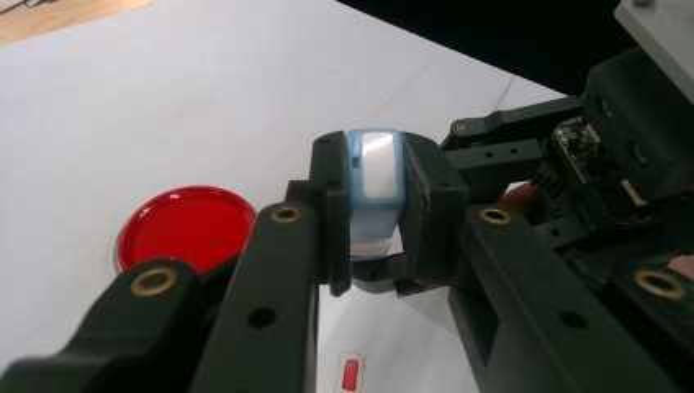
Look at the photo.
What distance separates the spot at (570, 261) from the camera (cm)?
12.6 cm
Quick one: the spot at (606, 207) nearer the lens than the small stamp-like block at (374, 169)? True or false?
False
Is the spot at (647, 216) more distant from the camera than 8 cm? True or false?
True
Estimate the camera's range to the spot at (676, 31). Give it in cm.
9.0 cm
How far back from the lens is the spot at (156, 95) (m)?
0.296 m
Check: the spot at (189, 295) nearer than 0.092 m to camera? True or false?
True
